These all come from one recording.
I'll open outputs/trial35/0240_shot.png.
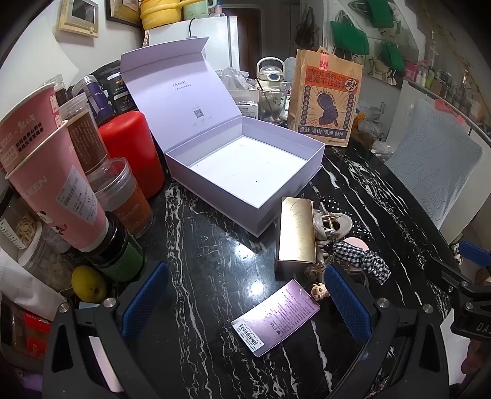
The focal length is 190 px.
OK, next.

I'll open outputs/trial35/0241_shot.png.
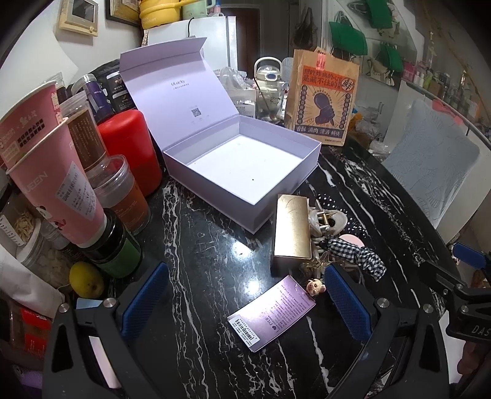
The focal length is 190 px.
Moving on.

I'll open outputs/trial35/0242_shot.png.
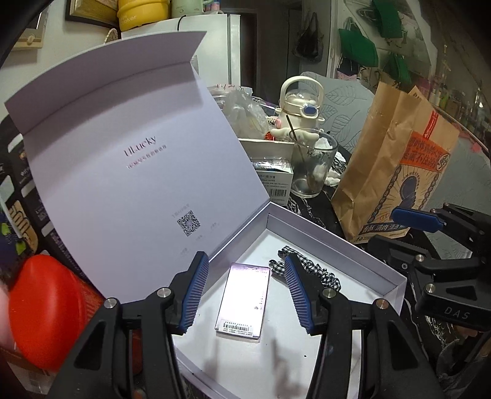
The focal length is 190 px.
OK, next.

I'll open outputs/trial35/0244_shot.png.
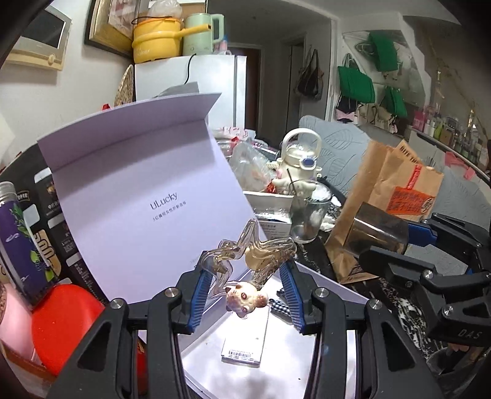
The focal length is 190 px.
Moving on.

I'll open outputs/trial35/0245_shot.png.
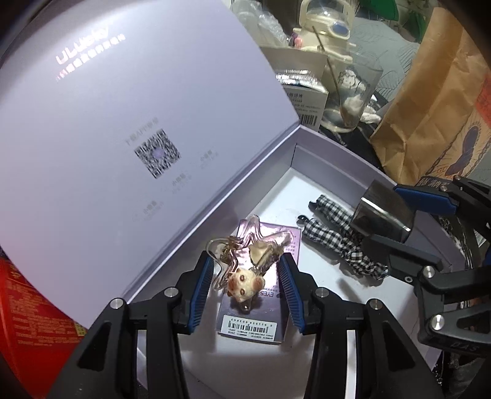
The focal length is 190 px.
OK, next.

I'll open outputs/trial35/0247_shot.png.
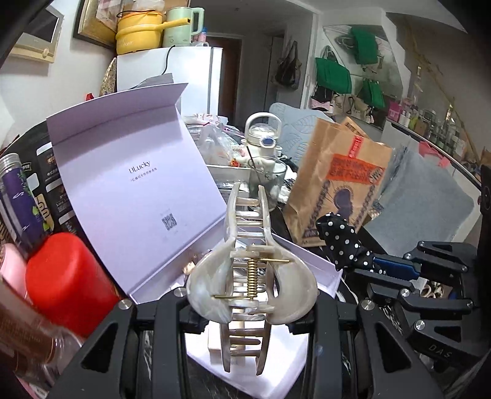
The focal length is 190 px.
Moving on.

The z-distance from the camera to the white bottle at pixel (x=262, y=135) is 43.8 cm.
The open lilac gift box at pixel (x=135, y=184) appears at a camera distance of 22.2 cm.
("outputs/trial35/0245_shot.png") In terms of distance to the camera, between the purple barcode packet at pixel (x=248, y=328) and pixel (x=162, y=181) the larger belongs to the purple barcode packet at pixel (x=248, y=328).
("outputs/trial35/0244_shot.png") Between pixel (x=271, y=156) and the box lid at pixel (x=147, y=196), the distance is 57.4 cm.
